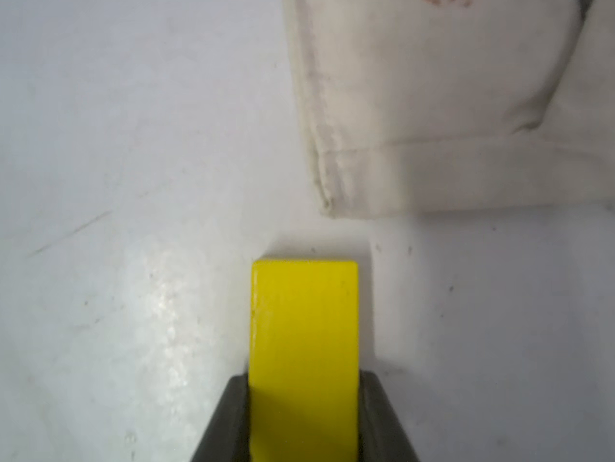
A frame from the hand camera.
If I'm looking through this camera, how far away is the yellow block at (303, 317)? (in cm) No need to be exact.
~9 cm
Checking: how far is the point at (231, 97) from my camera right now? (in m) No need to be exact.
~0.10 m
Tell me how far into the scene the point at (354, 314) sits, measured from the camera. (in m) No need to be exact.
~0.09 m
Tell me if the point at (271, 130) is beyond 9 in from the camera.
No
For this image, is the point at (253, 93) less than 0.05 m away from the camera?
No
